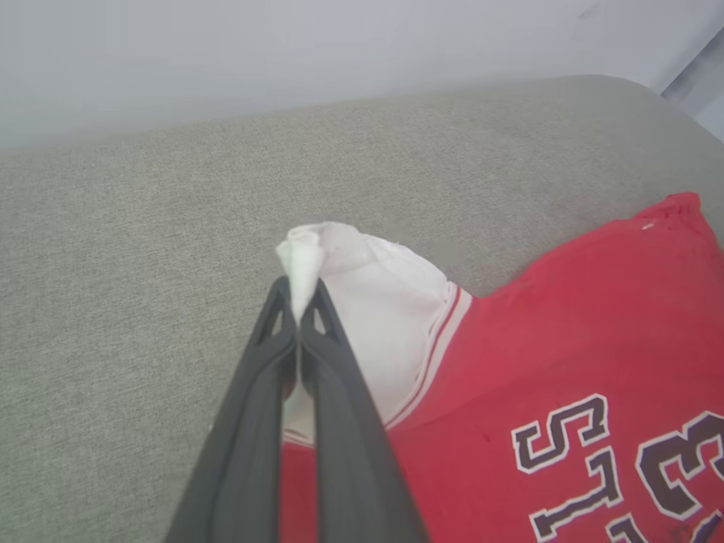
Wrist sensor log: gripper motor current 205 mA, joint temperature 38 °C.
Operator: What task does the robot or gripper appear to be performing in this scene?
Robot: Picking up or handling a garment
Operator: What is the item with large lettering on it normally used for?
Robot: Being worn as clothing
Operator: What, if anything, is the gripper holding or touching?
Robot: The gripper is pinching a piece of white fabric between its fingertips.
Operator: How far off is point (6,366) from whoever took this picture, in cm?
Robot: 17.4cm.
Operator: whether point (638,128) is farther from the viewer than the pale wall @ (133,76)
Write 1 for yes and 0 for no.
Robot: 1
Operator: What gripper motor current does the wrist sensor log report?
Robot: 205 mA
